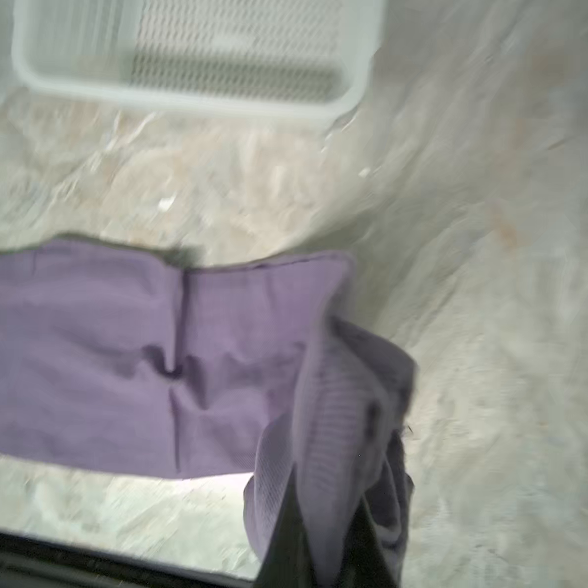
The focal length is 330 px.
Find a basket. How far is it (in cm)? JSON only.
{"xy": [254, 54], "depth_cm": 41.4}
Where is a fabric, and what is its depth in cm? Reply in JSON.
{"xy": [68, 352], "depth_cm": 40.7}
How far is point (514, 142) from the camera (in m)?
0.378
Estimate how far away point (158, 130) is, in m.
0.411
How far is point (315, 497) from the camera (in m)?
0.064
